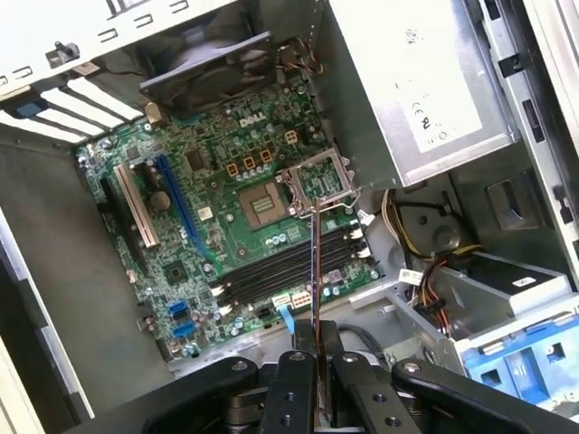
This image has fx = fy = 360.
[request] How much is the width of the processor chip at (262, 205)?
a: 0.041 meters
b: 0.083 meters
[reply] a
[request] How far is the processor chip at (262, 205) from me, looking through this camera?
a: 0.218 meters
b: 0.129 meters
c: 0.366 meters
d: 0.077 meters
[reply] c
